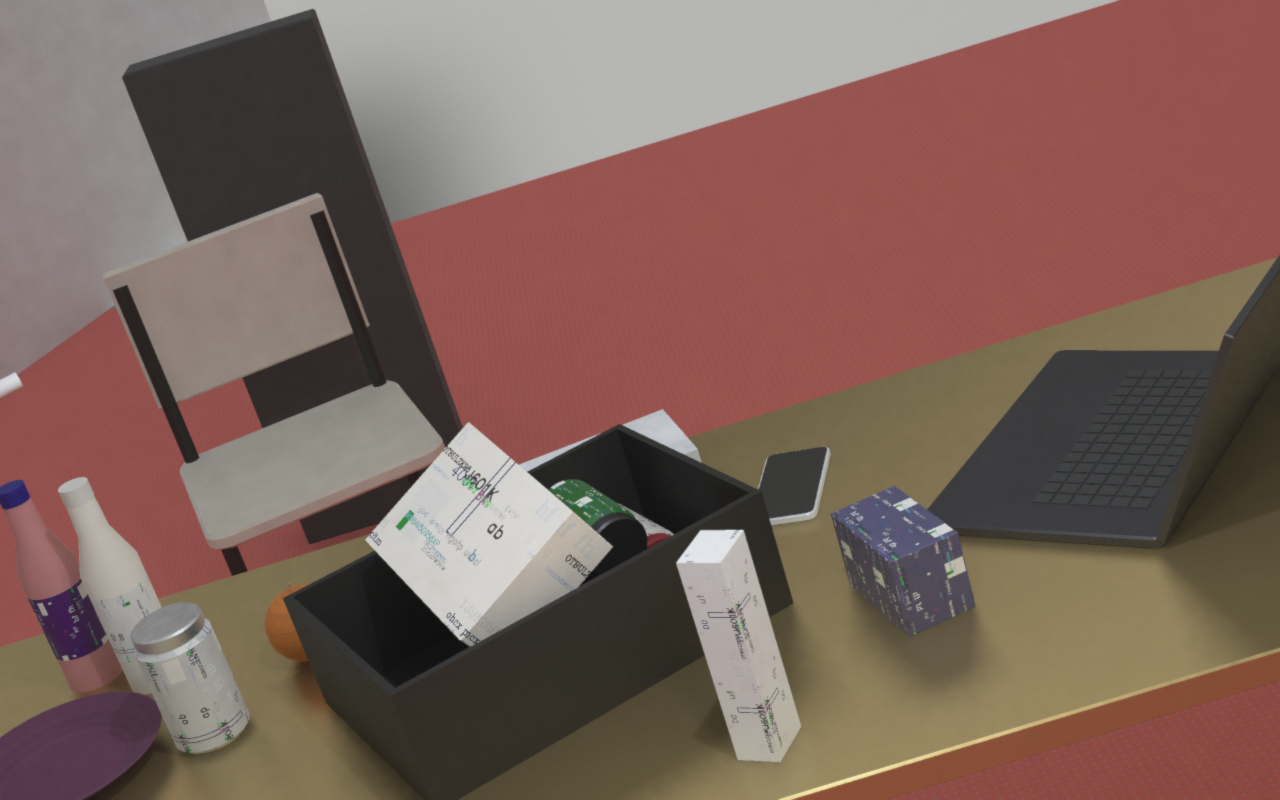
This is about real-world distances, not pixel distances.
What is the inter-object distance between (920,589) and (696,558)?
25.7cm

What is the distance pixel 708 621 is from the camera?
1494mm

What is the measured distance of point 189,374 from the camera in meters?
3.54

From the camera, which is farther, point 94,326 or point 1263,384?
point 94,326

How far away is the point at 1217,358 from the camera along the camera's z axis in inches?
60.57

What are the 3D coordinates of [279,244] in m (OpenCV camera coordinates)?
(-0.666, -0.287, 3.523)

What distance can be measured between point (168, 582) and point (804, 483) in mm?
2626

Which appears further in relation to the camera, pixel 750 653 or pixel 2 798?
pixel 2 798

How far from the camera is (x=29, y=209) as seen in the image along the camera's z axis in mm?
6032

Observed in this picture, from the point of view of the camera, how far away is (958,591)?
1650 millimetres

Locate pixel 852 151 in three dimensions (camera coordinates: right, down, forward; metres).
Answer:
(0.628, -0.734, 5.632)

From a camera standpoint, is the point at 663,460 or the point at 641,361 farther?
the point at 641,361

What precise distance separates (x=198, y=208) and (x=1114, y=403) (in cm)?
246.0

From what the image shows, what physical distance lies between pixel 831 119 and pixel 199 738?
4.47m

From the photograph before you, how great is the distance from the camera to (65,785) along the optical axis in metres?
1.81

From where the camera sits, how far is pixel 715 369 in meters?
4.46

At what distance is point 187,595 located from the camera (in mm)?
2128
